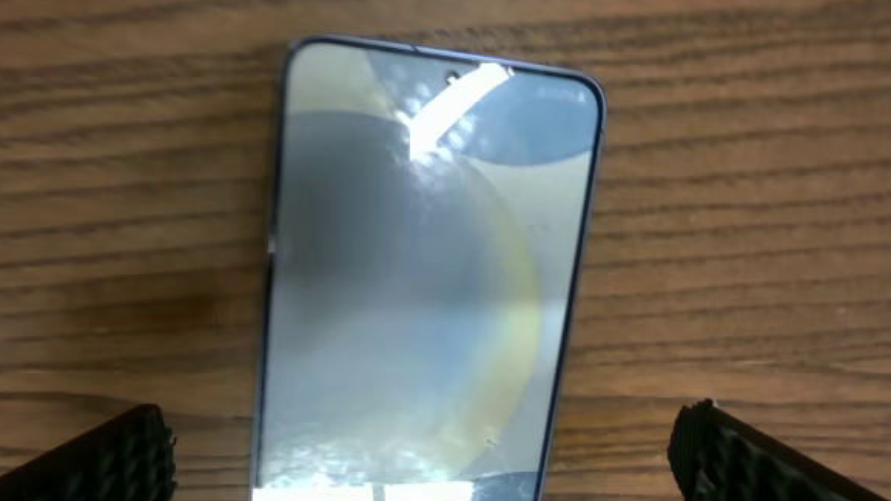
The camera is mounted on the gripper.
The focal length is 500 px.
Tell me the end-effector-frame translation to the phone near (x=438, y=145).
right: 7 millimeters / up: 45 millimeters / forward: 43 millimeters
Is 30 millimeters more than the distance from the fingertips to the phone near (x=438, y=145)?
no
